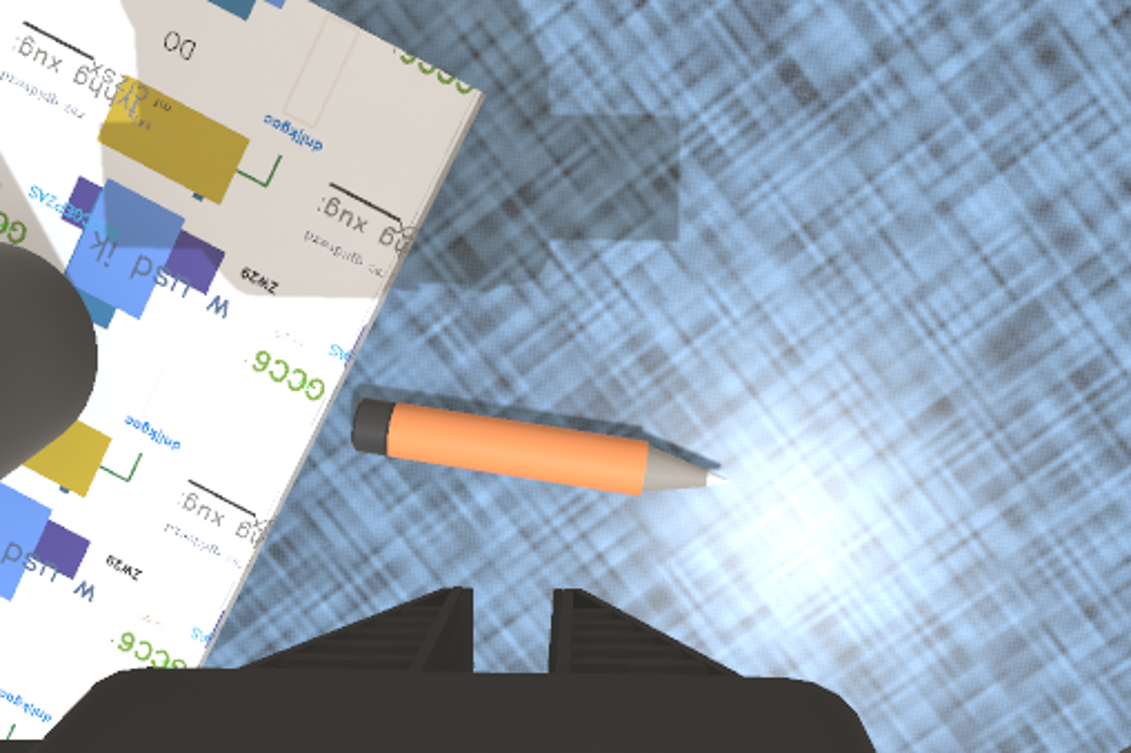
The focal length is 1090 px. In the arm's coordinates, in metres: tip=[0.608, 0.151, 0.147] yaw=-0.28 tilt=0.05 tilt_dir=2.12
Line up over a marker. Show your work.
Marker: at (521, 449)
Spot straight below the gripper: (560, 451)
Gap right in the picture ≈ -0.010 m
Gap up in the picture ≈ 0.001 m
Picture right, in the arm's axes = (cos(yaw), sin(yaw)) = (cos(-0.28), sin(-0.28)) = (0.961, -0.276)
Picture up, in the arm's axes = (-sin(yaw), cos(yaw)) = (0.276, 0.961)
Move = gap right · picture right + gap up · picture up = -0.010 · (0.961, -0.276) + 0.001 · (0.276, 0.961) = (-0.009, 0.004) m
Goal = tip + move = (0.608, 0.151) + (-0.009, 0.004) = (0.599, 0.155) m
Distance to move = √((-0.009)² + 0.004²) = 0.010 m
Already lined up (within 0.02 m)? 0.010 < 0.02, so yes
